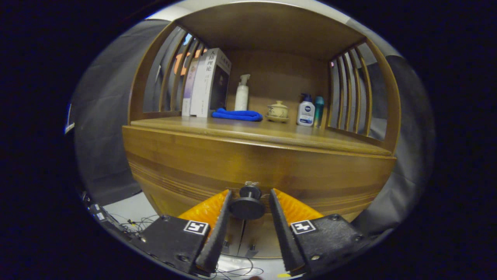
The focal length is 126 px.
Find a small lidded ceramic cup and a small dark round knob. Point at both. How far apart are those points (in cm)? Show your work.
Small lidded ceramic cup: pixel (278, 112), depth: about 39.1 cm
Small dark round knob: pixel (247, 202), depth: about 10.0 cm
Difference across the image: about 19.7 cm
Depth difference = 39.1 - 10.0 = 29.1 cm
Straight-line distance = sqrt(difference across the image^2 + depth difference^2) = sqrt(19.7^2 + 29.1^2) = 35.1 cm
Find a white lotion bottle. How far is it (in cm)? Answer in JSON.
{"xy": [305, 112], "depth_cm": 42.1}
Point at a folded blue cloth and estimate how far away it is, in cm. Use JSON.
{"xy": [237, 115], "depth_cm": 34.6}
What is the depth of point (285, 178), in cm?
13.5
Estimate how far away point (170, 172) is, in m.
0.154
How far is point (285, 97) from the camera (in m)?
0.450
